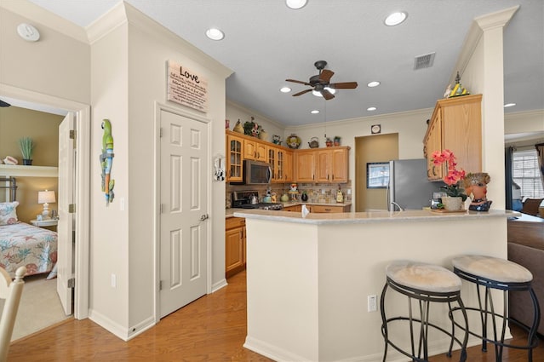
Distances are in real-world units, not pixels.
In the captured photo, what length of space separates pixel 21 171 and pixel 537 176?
36.4ft

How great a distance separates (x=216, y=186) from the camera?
116 inches

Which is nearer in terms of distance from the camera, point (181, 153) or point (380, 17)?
point (380, 17)

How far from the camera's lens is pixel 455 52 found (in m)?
2.57

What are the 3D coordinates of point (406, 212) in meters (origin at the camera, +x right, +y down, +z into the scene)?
(1.09, 0.25, 1.94)

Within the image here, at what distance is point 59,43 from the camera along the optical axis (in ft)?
6.91

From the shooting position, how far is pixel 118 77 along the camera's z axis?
208 centimetres

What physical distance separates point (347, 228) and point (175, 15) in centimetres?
224

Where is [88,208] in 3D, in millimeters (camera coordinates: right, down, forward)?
(-1752, 259, 2277)

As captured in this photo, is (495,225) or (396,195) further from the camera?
(396,195)

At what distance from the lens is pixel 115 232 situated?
2.10 m

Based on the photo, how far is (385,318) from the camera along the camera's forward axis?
155cm

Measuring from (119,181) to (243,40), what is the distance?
1773mm

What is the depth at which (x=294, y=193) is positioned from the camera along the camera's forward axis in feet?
19.7

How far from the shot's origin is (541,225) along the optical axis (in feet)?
9.52

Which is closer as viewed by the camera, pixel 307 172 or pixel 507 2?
pixel 507 2

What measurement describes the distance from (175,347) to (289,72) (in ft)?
10.2

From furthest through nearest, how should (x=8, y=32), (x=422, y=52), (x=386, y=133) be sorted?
(x=386, y=133) > (x=422, y=52) > (x=8, y=32)

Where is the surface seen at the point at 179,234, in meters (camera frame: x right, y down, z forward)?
(-0.96, 0.55, 2.47)

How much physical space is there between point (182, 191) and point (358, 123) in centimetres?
427

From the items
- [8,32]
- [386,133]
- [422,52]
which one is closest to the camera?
[8,32]

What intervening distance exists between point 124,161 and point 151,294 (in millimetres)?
1225

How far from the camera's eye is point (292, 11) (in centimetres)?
198
